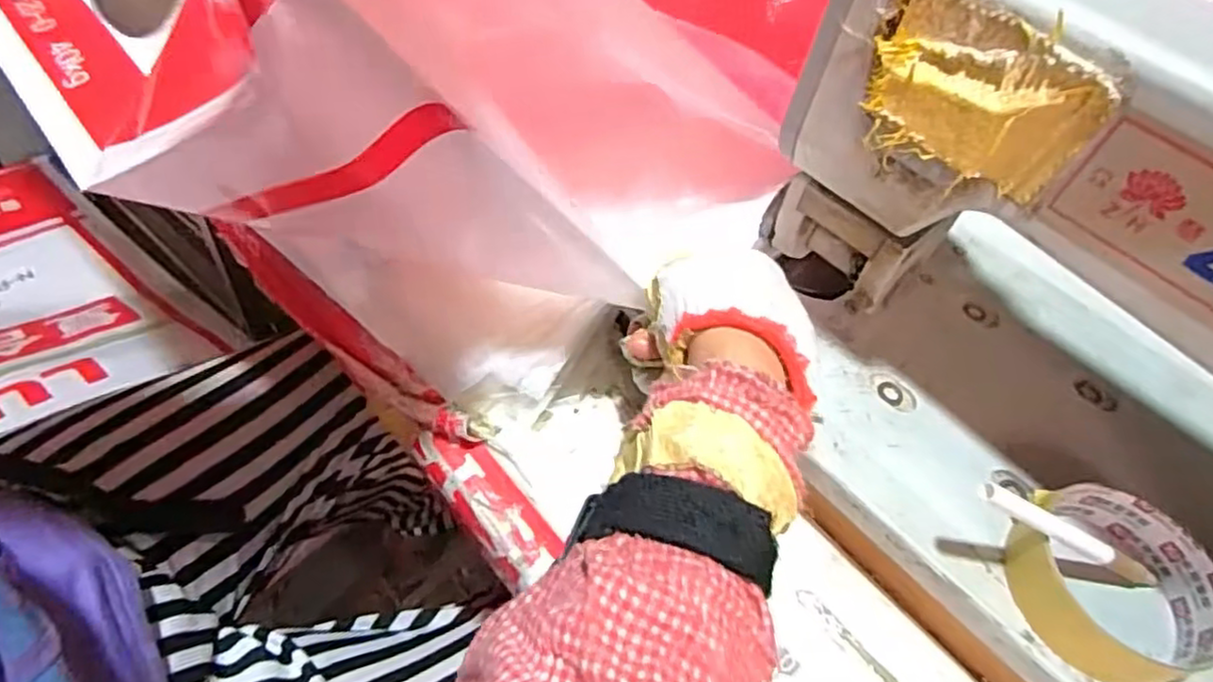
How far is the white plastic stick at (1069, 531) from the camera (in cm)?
29.4
